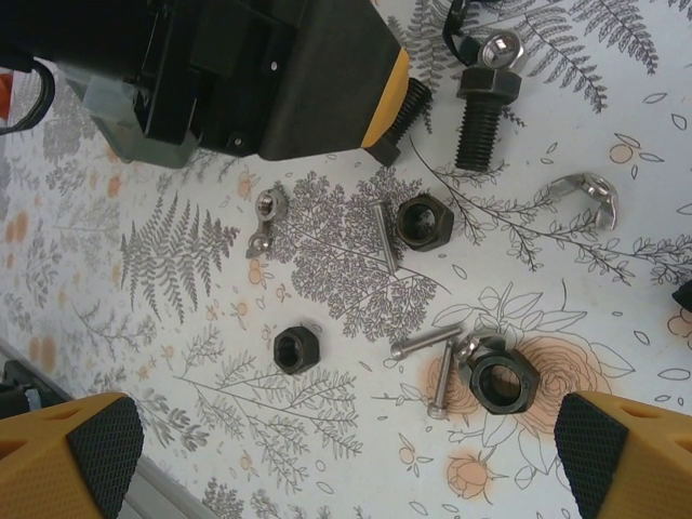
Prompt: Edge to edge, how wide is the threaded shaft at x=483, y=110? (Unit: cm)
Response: 1.4 cm

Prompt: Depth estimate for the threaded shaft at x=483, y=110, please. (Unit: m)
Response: 0.175 m

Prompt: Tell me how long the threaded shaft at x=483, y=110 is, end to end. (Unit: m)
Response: 0.030 m

